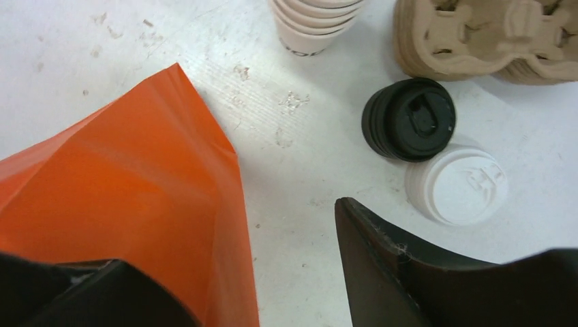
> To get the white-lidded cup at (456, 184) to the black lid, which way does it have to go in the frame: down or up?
up
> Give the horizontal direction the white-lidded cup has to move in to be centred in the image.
left
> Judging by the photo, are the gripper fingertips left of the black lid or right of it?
left
